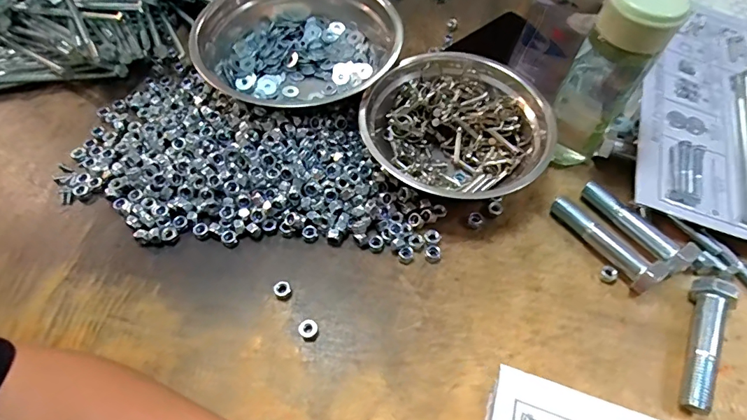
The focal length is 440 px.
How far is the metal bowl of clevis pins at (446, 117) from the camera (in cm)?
51.5
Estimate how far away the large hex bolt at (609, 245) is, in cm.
45.7
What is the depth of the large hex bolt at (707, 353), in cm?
39.7
